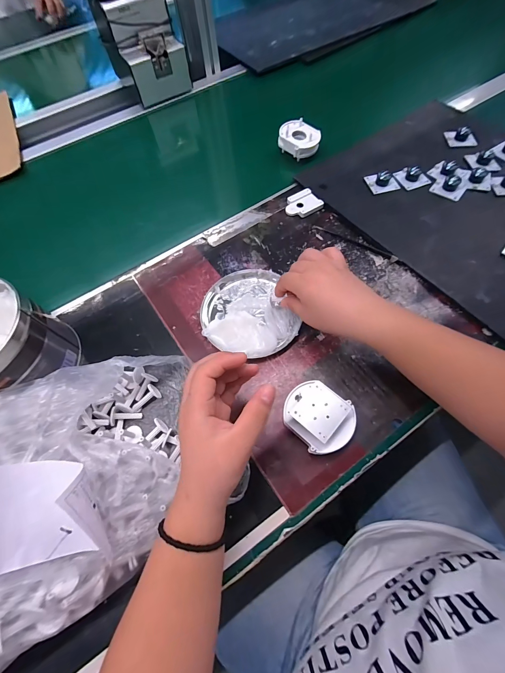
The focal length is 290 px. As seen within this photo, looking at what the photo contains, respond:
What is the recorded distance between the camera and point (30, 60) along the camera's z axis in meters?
1.22

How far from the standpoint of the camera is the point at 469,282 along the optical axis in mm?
368

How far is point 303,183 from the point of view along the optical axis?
1.560ft

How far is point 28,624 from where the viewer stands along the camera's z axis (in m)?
0.21

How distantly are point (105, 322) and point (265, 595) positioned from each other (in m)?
0.42

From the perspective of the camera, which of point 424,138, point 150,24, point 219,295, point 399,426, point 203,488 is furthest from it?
point 150,24

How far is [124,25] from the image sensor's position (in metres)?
0.56

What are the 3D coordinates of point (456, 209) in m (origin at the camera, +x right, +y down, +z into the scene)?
(0.307, -0.191, 0.431)

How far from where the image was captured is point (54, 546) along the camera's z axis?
0.23 meters

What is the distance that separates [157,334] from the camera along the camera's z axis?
1.234 feet

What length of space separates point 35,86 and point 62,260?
121.9 cm

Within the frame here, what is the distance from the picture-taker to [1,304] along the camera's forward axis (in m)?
0.32

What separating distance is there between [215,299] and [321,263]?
153 mm

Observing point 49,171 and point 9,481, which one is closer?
point 9,481

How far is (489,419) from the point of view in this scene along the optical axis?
0.832 feet

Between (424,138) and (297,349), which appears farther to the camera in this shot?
(424,138)

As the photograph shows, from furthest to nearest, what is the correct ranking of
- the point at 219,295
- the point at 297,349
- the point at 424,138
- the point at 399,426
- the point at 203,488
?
1. the point at 424,138
2. the point at 219,295
3. the point at 297,349
4. the point at 399,426
5. the point at 203,488

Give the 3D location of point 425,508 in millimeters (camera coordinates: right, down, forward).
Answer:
(256, 256, 426)

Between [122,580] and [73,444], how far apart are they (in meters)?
0.13

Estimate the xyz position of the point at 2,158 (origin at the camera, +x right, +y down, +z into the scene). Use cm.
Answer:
(-49.9, -35.5, 57.4)

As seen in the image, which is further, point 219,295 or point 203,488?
point 219,295

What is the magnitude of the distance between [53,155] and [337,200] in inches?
23.13

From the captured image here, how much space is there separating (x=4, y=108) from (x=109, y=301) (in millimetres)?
644
